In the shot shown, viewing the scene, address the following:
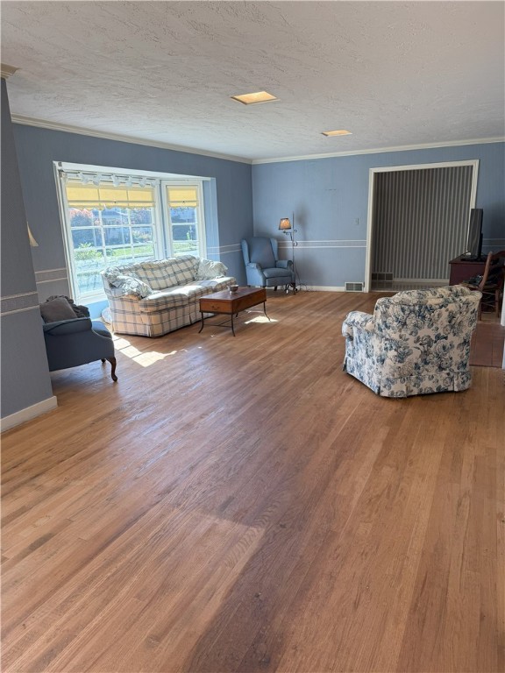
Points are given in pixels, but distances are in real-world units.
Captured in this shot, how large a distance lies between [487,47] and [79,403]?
4.05 m

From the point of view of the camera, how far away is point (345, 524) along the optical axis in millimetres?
2279

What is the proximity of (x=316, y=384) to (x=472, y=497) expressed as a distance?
187cm

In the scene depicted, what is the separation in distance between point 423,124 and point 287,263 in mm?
3567

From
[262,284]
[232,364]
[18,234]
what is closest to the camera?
[18,234]

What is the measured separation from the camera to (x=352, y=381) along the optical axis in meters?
4.21

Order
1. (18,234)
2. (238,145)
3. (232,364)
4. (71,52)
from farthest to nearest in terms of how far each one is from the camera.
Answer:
(238,145) → (232,364) → (18,234) → (71,52)

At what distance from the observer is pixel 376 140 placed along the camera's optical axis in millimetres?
6984

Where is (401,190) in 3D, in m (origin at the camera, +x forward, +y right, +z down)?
(9.77, 3.23, -3.15)

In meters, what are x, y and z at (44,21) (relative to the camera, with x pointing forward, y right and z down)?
(2.42, -1.11, -1.69)

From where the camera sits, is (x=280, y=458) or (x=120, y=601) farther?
(x=280, y=458)

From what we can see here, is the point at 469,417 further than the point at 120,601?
Yes

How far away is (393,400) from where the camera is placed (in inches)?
148

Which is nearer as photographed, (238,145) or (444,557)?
(444,557)

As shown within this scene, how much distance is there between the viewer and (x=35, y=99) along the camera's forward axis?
13.1 feet

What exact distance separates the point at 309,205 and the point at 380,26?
623 centimetres

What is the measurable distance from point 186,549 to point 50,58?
123 inches

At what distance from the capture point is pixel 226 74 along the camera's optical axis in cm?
338

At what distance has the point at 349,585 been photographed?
1.90m

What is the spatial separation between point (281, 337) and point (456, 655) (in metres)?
4.35

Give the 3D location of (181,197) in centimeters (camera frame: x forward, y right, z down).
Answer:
(798, -124, -245)

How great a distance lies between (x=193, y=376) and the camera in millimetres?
4469

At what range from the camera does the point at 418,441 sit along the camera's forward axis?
308cm
